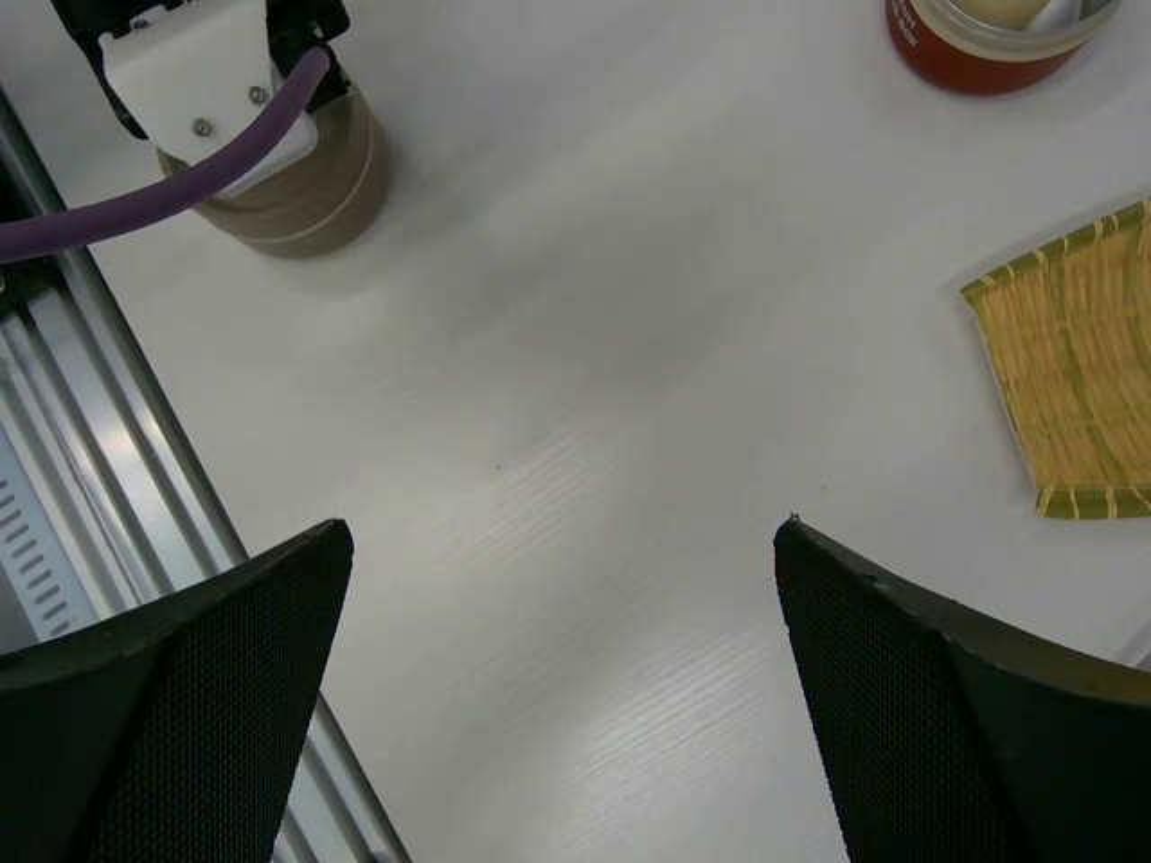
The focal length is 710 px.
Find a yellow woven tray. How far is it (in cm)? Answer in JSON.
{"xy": [1065, 313], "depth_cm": 36.7}
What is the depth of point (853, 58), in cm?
41.6
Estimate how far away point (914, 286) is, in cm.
39.7
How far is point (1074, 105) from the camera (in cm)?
40.0
